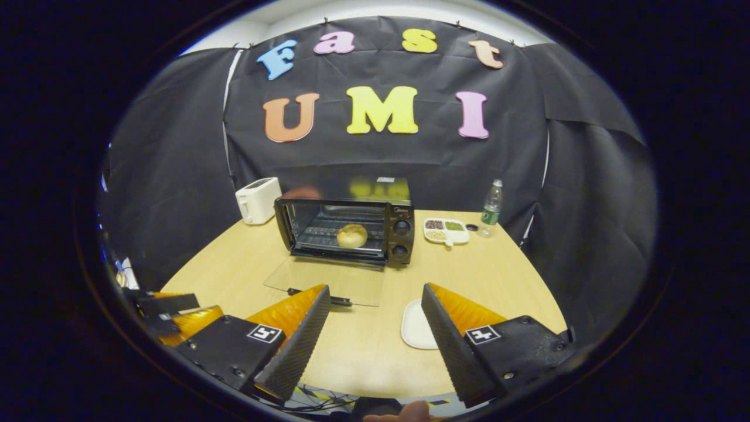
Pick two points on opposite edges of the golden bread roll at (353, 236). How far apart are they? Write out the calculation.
Real span ≈ 8.5 cm
Opposite edges: (337, 236), (367, 236)
Span in the image = 367 - 337 = 30 px
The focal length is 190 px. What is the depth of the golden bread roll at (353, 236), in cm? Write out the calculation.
Depth = focal length * real span / span in the image = 190 * 8.5 / 30 = 53.8 cm
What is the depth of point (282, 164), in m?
0.891
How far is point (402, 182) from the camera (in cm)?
58.5
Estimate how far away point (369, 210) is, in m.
0.671
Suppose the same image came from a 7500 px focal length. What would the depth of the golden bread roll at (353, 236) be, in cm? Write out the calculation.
Depth = focal length * real span / span in the image = 7500 * 8.5 / 30 = 2125.0 cm
